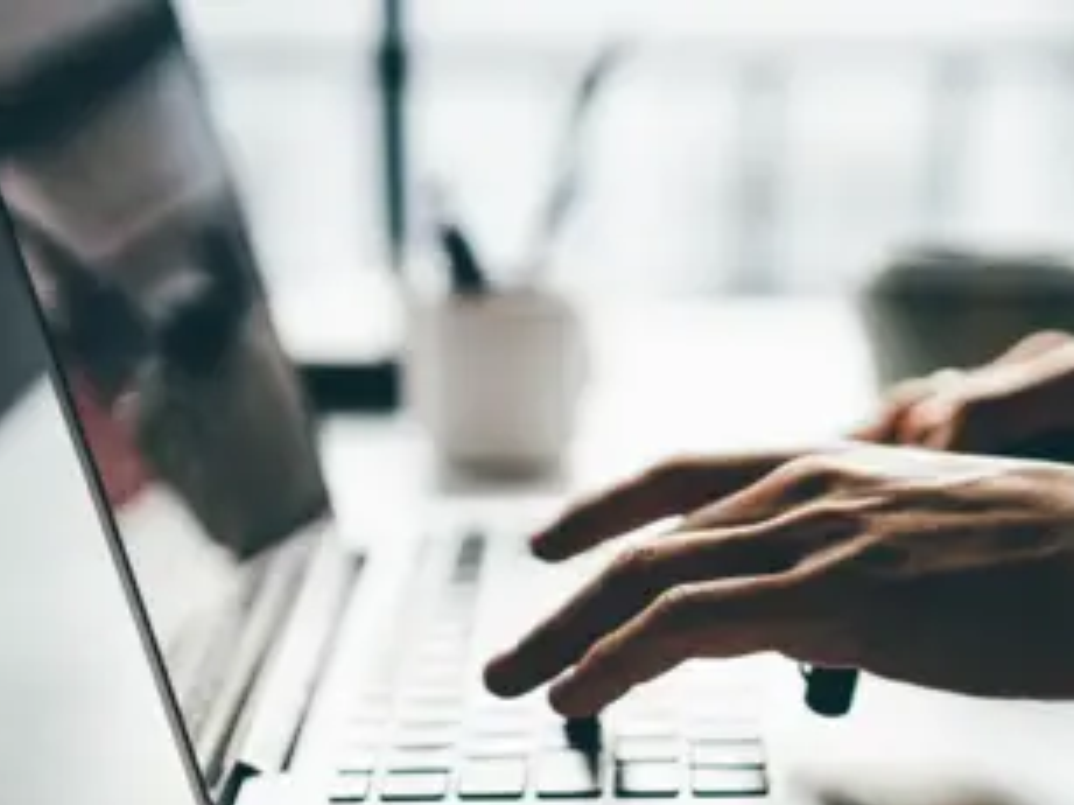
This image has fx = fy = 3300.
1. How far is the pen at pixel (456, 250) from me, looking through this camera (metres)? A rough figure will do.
~1.7 metres
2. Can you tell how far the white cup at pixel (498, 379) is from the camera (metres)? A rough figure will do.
~1.7 metres
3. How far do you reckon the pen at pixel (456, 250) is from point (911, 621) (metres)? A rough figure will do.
~0.5 metres
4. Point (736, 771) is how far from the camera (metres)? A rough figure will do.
~1.2 metres
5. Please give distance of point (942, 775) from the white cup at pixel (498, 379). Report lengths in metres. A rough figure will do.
~0.5 metres
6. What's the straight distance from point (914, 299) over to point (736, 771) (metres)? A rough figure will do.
~0.5 metres
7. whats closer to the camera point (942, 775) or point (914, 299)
point (942, 775)
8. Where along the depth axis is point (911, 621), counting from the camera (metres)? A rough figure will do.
~1.2 metres
